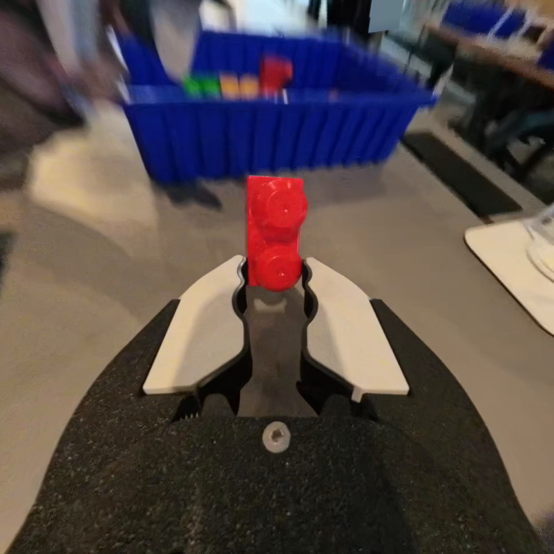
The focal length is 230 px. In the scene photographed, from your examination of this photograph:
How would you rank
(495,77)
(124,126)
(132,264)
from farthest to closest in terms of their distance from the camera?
(495,77) → (124,126) → (132,264)

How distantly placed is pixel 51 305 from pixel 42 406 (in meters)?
0.079

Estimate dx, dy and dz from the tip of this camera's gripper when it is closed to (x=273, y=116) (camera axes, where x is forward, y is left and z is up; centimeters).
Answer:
(12.8, 0.3, 17.8)

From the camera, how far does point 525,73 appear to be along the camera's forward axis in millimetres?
1132

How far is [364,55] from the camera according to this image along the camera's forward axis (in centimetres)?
41.3

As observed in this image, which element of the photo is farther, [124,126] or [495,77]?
[495,77]

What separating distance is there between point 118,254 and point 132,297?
5.3 centimetres

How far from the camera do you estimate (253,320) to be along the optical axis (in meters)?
0.215

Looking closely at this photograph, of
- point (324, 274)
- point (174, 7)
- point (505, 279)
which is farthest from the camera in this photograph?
point (505, 279)

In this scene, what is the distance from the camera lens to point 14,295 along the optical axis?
0.635 ft

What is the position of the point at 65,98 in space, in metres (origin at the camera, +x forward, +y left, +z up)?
(0.164, 0.150, 0.126)

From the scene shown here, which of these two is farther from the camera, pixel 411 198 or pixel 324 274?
pixel 411 198

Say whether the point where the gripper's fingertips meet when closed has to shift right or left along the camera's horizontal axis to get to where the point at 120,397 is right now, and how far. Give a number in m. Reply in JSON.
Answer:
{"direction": "left", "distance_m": 0.039}

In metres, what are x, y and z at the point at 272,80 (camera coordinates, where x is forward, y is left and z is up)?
(0.425, 0.009, 0.360)

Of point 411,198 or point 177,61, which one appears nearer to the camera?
point 177,61

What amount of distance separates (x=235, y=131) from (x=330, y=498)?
0.314 meters

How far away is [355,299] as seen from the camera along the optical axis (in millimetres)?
93

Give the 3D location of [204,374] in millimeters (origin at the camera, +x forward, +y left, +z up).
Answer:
(65, 20, -27)

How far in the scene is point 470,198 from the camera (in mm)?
386

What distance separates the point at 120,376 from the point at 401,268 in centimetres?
29.1

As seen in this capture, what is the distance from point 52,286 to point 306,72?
1.829 ft

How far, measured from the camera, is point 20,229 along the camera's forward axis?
228mm

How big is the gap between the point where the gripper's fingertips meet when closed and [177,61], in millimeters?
160

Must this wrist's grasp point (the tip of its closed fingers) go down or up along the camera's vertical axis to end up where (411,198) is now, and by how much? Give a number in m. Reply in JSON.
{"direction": "up", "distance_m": 0.111}

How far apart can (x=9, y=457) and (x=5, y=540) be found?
40 millimetres

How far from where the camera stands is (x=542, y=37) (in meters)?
1.354

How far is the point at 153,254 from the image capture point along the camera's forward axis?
0.773 ft
